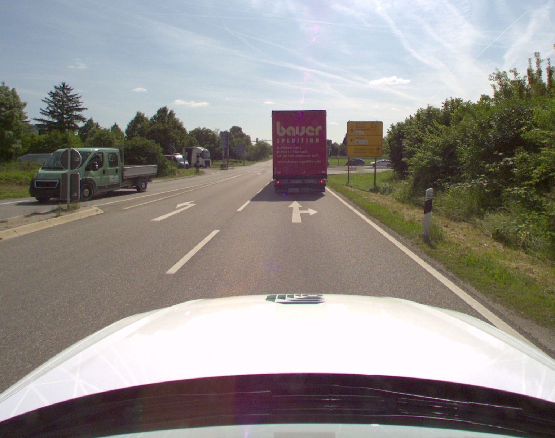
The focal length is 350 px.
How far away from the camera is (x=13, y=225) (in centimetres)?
775

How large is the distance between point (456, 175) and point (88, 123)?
248 feet

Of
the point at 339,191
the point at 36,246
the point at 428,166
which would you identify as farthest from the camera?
the point at 339,191

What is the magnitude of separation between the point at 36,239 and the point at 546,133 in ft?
36.0

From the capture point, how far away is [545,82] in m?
13.8

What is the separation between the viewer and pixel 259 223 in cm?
886

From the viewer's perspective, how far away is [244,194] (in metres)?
16.6

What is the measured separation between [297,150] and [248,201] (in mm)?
3996

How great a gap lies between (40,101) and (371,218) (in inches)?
3249

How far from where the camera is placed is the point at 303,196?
15.6m

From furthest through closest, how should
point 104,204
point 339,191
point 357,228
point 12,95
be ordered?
point 12,95, point 339,191, point 104,204, point 357,228

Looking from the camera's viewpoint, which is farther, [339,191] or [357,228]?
[339,191]

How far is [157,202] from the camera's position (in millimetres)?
13425

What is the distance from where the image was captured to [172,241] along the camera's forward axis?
274 inches

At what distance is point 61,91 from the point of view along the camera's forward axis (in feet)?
234

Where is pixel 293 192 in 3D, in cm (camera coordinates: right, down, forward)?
(77, -128, 1663)

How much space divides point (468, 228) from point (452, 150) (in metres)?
6.01

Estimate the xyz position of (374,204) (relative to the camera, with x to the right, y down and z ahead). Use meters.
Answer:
(3.25, -0.51, 11.62)

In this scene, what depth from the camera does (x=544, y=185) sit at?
8982mm

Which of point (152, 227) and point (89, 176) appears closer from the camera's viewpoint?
point (152, 227)

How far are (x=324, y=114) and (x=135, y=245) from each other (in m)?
11.3

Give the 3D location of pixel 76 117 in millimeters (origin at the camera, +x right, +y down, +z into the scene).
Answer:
(-41865, -21041, 72247)
